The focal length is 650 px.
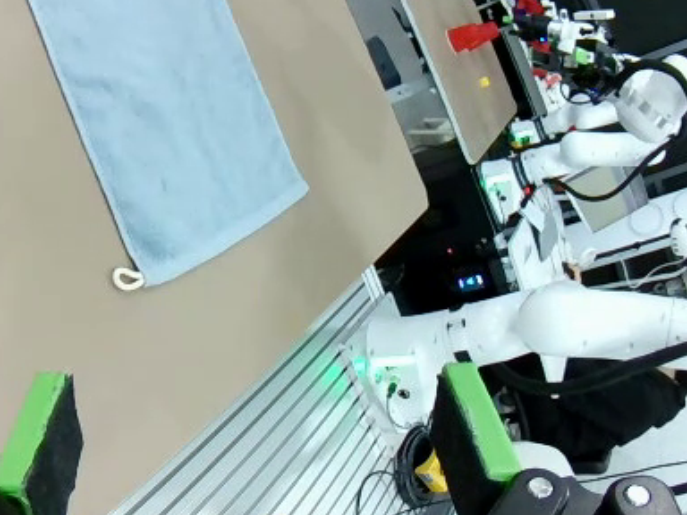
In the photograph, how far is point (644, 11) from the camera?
412.9cm

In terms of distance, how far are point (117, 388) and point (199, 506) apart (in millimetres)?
293

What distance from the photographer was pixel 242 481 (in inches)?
31.75

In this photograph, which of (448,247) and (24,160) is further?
(448,247)

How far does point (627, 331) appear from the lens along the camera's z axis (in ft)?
3.101

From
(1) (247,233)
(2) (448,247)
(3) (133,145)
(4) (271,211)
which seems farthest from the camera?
(2) (448,247)

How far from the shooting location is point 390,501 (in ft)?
3.673

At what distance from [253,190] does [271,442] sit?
362mm

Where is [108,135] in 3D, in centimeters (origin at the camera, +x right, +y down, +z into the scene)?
(-21.6, -11.2, 56.5)

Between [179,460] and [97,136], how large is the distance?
0.392 meters

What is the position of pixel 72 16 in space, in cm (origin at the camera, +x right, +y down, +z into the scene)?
(-25.8, -23.1, 55.6)

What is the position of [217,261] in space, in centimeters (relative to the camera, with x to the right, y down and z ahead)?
(-13.0, 0.5, 66.1)

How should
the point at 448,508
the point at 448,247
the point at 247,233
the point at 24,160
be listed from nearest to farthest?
1. the point at 24,160
2. the point at 247,233
3. the point at 448,508
4. the point at 448,247

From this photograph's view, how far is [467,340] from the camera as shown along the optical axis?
1.086 metres

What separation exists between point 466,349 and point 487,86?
5.871 ft

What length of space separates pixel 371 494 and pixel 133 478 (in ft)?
2.157

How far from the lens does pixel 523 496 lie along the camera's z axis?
10.1cm

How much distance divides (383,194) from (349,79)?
0.686 ft

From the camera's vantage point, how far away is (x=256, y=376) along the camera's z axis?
2.194 feet

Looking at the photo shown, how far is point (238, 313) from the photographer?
672 mm

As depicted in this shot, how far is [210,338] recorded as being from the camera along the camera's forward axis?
2.038 feet

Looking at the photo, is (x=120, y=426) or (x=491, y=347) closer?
(x=120, y=426)

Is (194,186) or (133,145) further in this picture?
(194,186)
